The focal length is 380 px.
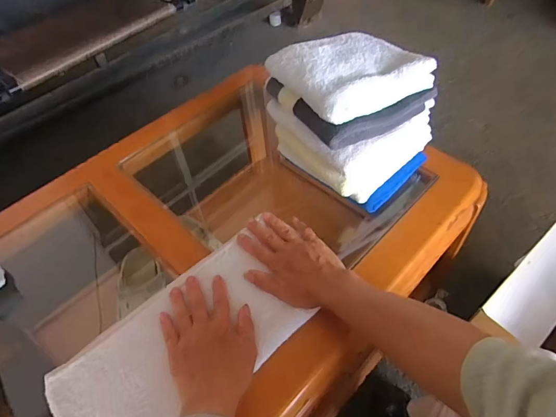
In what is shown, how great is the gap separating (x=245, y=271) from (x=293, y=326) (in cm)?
9.7

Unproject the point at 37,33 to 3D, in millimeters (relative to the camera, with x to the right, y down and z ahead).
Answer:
(-804, -585, 1288)

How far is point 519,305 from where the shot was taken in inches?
25.46

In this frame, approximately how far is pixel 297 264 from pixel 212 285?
4.64 inches

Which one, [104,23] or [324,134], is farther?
[104,23]

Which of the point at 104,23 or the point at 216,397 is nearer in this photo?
the point at 216,397

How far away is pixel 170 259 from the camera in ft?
1.851

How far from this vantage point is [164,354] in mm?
456

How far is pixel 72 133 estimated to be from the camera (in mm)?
1581

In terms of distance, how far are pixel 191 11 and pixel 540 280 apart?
1213mm

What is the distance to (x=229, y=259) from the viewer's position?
53.7 cm

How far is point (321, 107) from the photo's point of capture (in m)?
0.474

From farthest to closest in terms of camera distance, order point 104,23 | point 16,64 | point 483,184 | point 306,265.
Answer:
point 104,23 → point 16,64 → point 483,184 → point 306,265

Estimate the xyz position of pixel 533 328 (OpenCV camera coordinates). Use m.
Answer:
(0.426, 0.199, 0.641)

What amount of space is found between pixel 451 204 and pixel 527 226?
55.1 cm

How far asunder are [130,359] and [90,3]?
4.562 ft

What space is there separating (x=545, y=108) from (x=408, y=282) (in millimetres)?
1125

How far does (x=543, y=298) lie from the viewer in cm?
67.0

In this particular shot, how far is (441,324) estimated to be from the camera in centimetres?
35.8

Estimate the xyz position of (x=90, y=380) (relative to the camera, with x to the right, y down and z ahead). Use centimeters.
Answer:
(-21.8, 19.9, 44.7)

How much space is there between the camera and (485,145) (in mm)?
1094

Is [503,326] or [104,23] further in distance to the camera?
[104,23]

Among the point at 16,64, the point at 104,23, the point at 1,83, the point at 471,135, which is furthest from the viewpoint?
the point at 104,23
